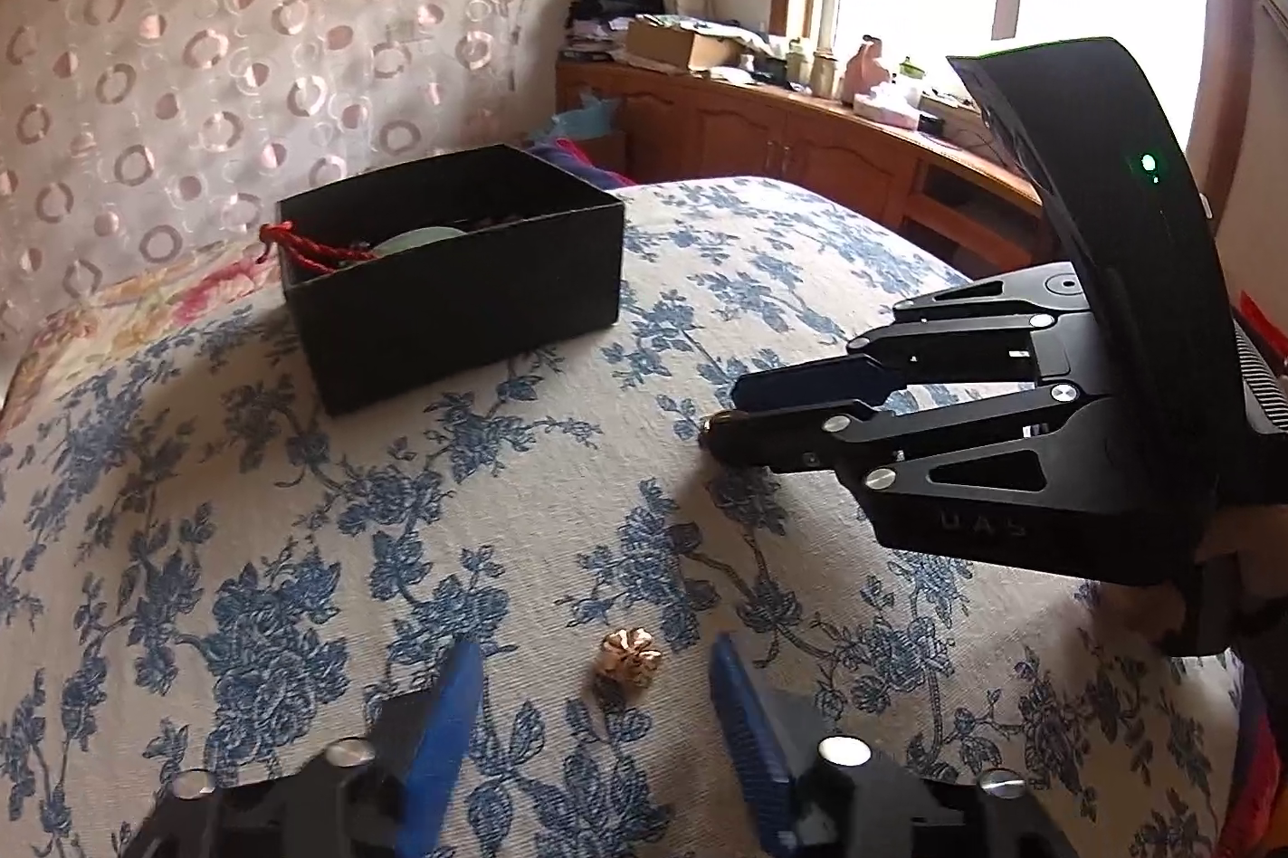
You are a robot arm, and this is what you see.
Q: For the black box at (x=405, y=320) to come late in a sideways sweep across the picture, which side should the sweep start on, left or right?
a) right
b) left
A: a)
Q: In a left-to-right scan of the image, is the floral cloth at (x=179, y=569) met after or before the midpoint?
a) after
b) before
A: b)
